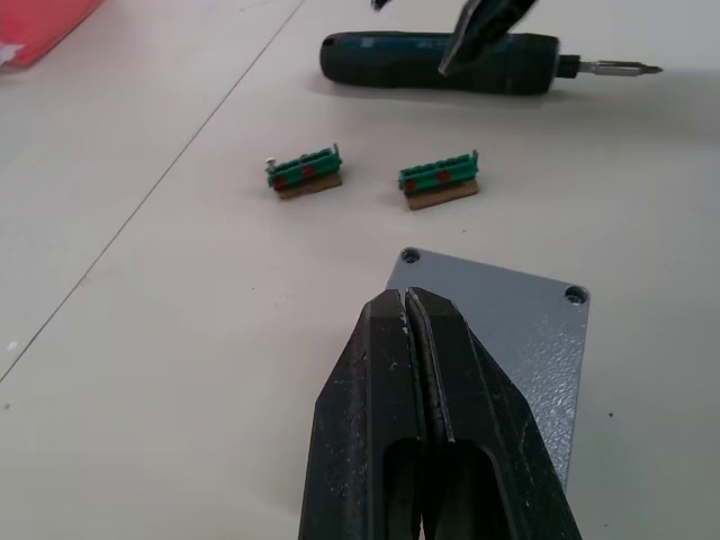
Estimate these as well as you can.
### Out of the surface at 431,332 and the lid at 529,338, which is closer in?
The surface at 431,332.

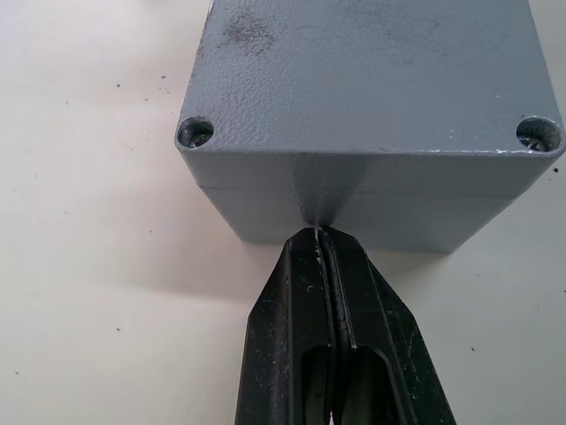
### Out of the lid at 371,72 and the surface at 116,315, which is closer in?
The lid at 371,72.

